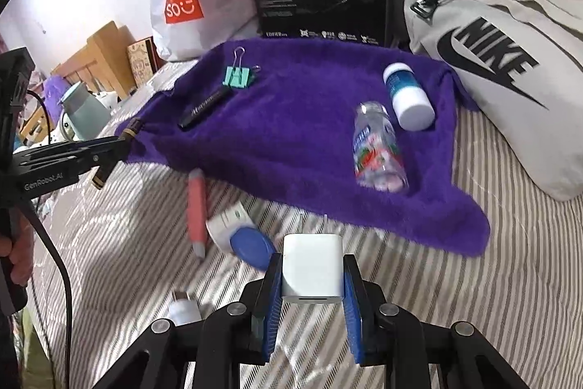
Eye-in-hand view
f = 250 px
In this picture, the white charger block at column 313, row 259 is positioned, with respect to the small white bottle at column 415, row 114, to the left.
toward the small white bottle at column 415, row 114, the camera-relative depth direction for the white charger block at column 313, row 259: farther
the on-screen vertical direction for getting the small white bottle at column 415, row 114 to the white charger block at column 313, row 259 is down
